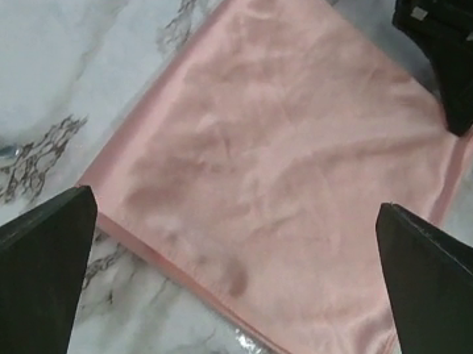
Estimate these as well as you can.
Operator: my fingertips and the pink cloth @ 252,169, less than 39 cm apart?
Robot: Yes.
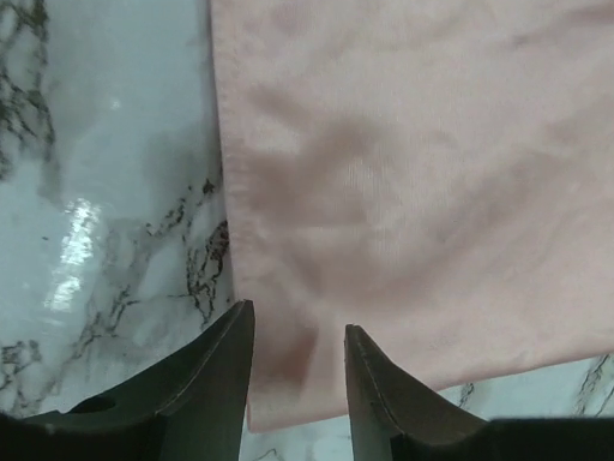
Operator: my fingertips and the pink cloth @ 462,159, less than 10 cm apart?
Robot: Yes.
